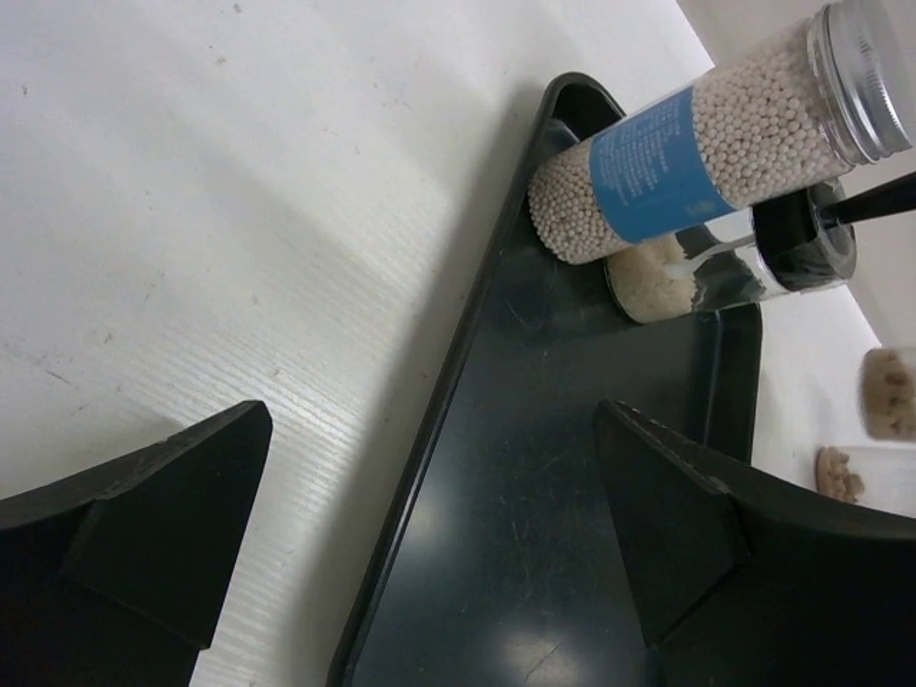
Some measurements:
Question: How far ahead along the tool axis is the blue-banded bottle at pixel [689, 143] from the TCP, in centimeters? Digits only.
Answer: 12.2

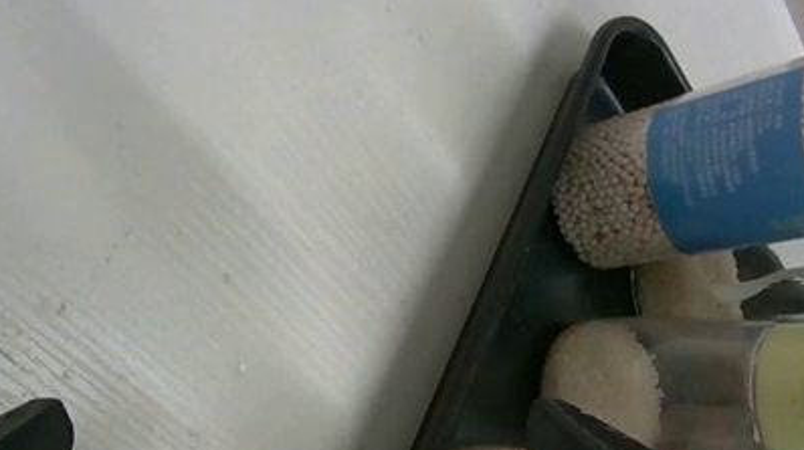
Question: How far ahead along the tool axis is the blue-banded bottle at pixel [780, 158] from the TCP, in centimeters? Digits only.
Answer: 11.3

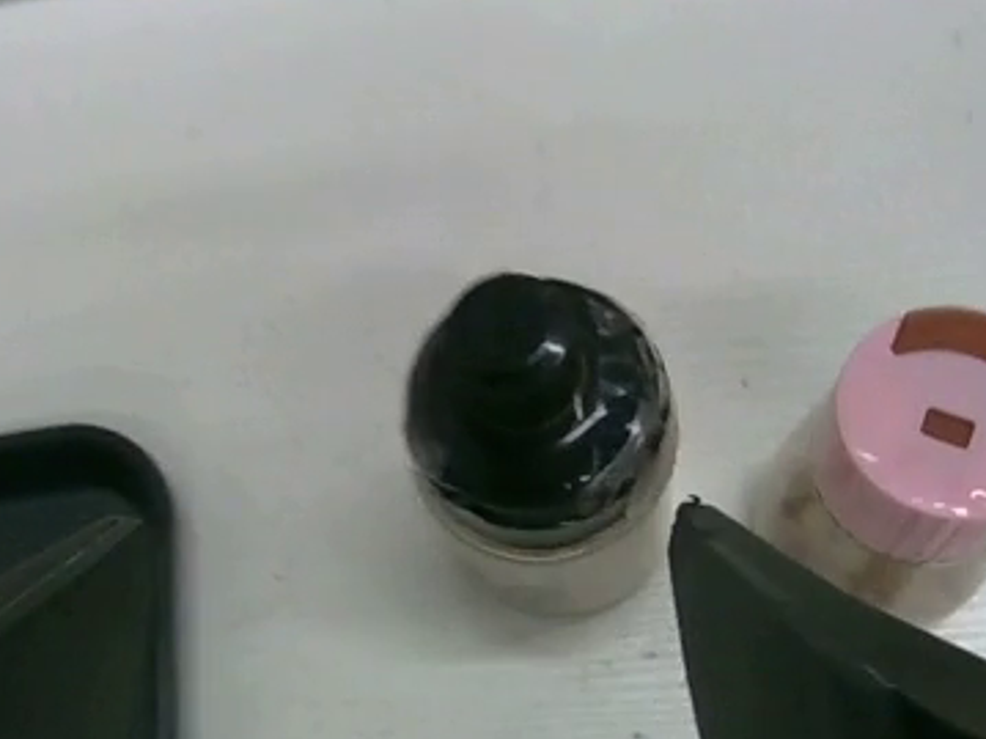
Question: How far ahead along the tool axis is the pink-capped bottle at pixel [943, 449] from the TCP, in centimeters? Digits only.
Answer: 4.8

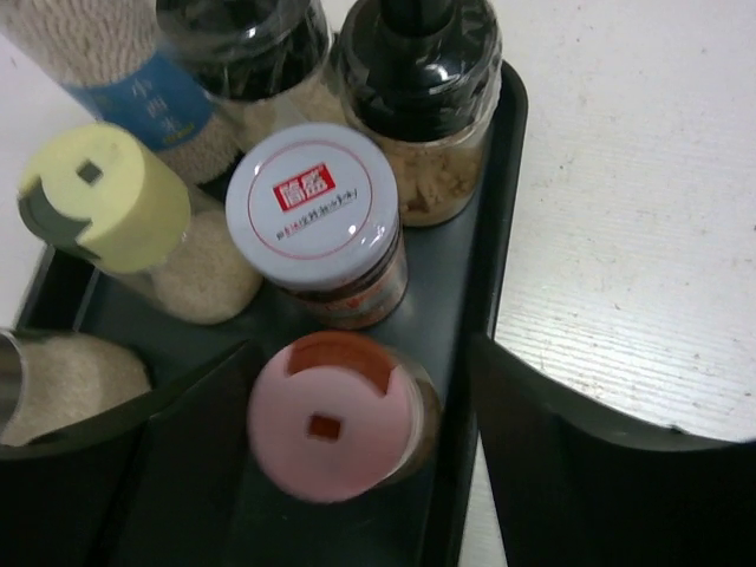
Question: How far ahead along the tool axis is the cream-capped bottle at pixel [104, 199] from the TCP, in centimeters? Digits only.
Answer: 4.2

